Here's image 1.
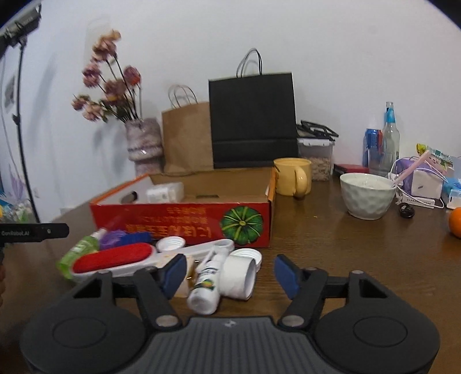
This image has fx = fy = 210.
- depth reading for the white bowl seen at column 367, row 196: 31.4 cm
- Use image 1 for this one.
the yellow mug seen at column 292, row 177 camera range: 47.8 cm
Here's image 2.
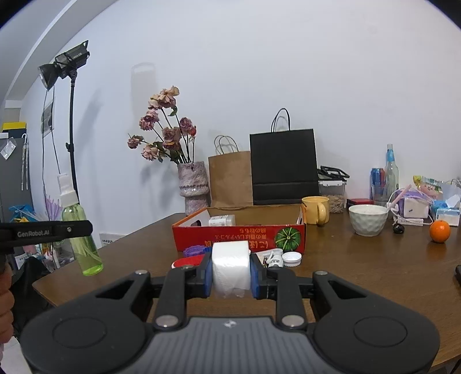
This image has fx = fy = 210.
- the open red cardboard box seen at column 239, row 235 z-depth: 48.9 cm
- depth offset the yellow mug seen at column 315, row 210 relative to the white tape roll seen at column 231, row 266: 53.2 cm
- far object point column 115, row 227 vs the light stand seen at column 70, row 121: point column 115, row 227
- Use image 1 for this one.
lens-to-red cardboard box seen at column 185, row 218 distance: 30.6 cm
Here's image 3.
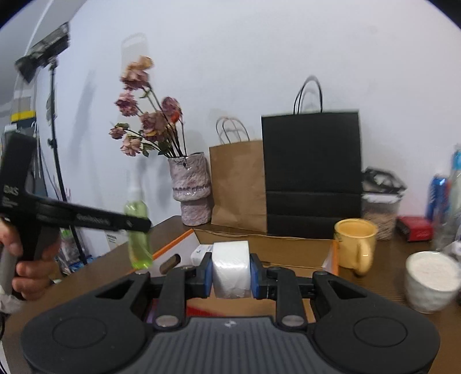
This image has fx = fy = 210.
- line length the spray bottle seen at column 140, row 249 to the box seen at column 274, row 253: 29.8 cm
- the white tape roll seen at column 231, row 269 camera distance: 11.4 cm
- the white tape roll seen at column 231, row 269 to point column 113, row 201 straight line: 125.6 cm
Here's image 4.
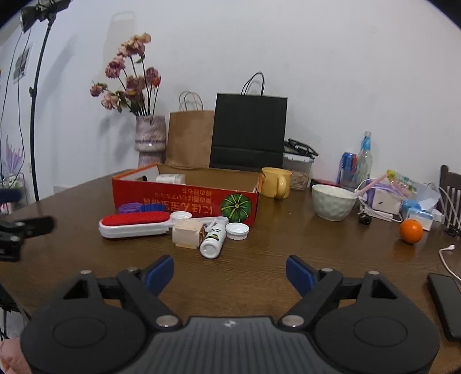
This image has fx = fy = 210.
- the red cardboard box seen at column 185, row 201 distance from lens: 42.0 cm
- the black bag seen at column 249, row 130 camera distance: 70.6 cm
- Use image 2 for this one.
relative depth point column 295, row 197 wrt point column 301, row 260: 36.2 cm
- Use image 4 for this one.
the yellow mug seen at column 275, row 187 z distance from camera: 61.3 cm
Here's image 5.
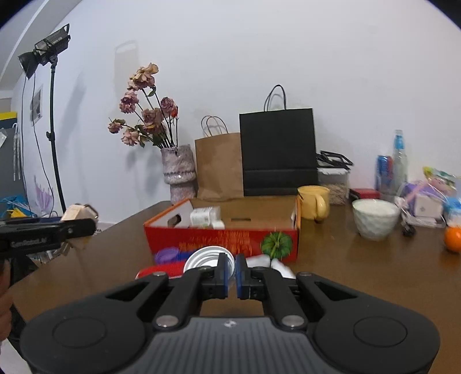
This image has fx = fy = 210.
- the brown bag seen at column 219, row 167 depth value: 80.6 cm
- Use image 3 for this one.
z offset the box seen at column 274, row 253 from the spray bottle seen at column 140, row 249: 22.0 cm
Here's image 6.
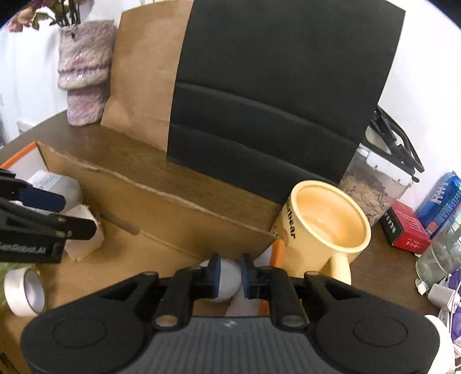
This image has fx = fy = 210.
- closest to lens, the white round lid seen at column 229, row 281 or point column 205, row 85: the white round lid seen at column 229, row 281
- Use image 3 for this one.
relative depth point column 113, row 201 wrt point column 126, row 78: 74.0 cm
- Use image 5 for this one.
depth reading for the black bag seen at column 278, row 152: 67.8 cm
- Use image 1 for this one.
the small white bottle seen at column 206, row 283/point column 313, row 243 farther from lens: point column 313, row 243
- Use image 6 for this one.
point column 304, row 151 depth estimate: 25.0 cm
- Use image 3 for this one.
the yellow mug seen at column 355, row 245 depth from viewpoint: 36.4 cm
